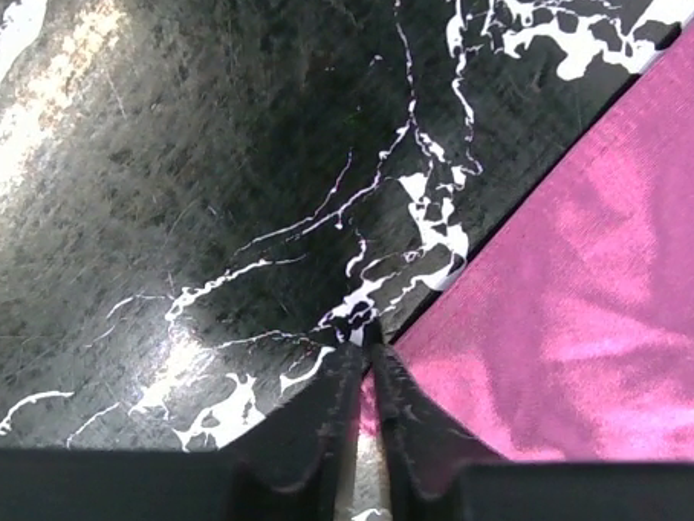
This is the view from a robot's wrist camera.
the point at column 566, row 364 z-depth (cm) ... 16
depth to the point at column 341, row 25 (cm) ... 12
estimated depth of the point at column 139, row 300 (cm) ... 14
